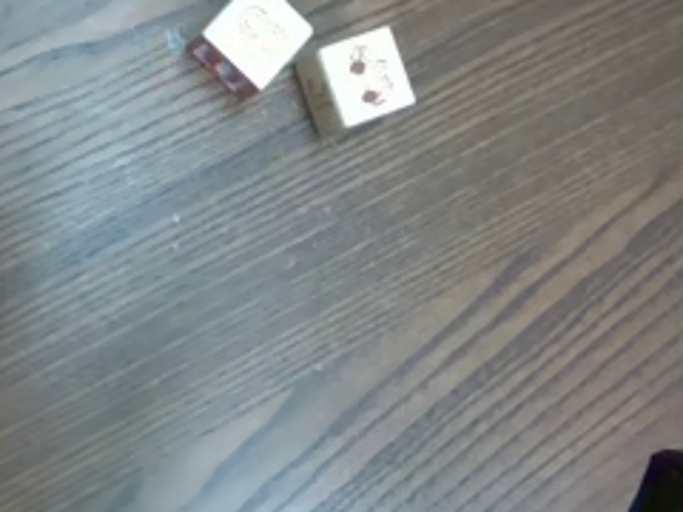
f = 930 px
Of the point at (x=32, y=402) and the point at (x=462, y=334), the one farther from the camera is the point at (x=462, y=334).
The depth of the point at (x=641, y=100) is 16 in.
Checking the point at (x=175, y=49) against the point at (x=567, y=379), the farther from the camera turns out to be the point at (x=567, y=379).
